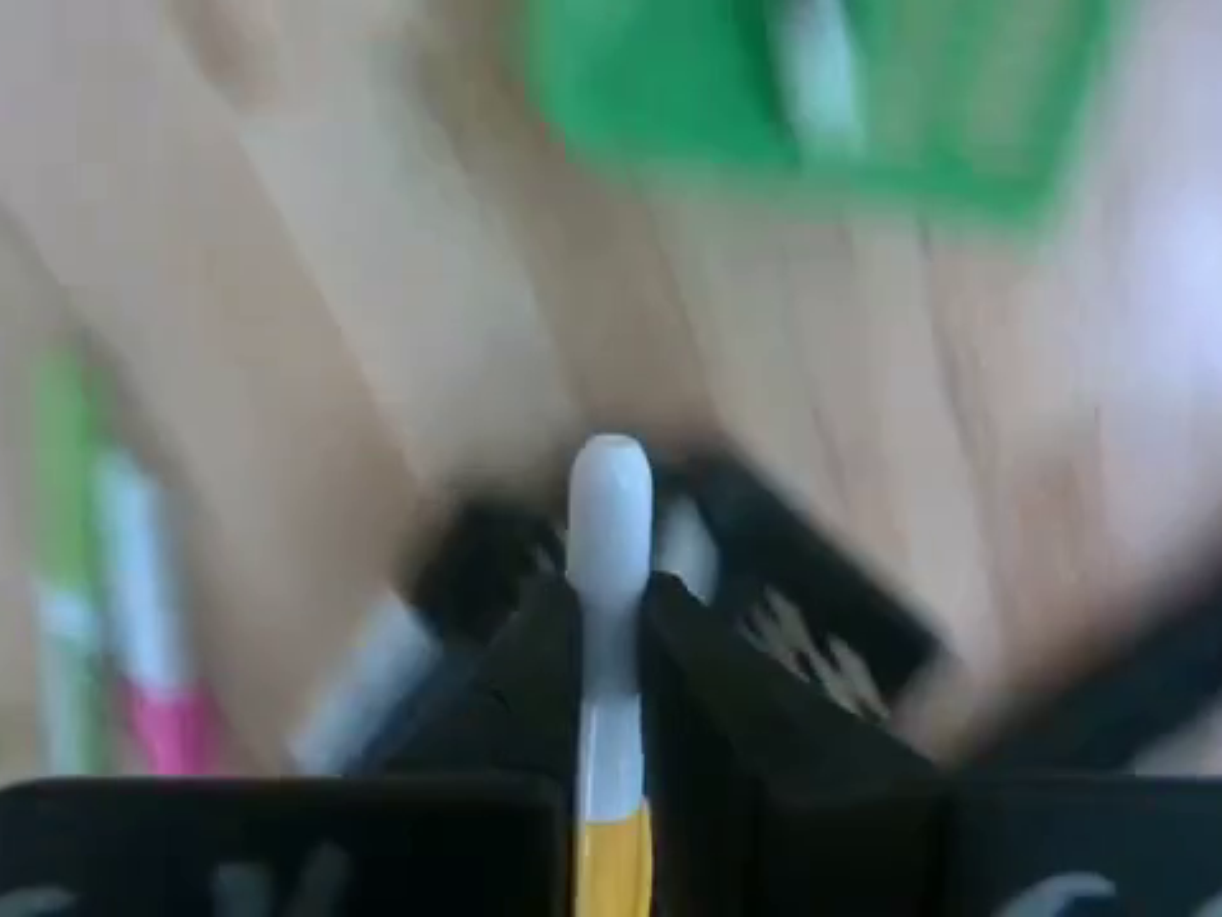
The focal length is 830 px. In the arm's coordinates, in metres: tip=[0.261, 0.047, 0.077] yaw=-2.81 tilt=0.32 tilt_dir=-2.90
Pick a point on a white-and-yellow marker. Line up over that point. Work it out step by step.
White-and-yellow marker: pixel (607, 520)
Going straight down, the gripper lands at: (448, 394)
Error right in the picture ≈ -0.004 m
Error up in the picture ≈ 0.015 m, after correcting for the viewing angle (in raw pixels, the point is below the landing spot)
Picture right, in the arm's axes = (cos(yaw), sin(yaw)) = (cos(-2.81), sin(-2.81)) = (-0.946, -0.326)
Picture up, in the arm's axes = (-sin(yaw), cos(yaw)) = (0.326, -0.946)
Move = error right × picture right + error up × picture up = -0.004 × (-0.946, -0.326) + 0.015 × (0.326, -0.946) = (0.009, -0.013) m
Target = tip + move = (0.261, 0.047) + (0.009, -0.013) = (0.270, 0.034) m
Length of the move = √(0.009² + (-0.013)²) = 0.016 m
Lined up to begin with (within 0.02 m)? 0.016 < 0.02, so yes
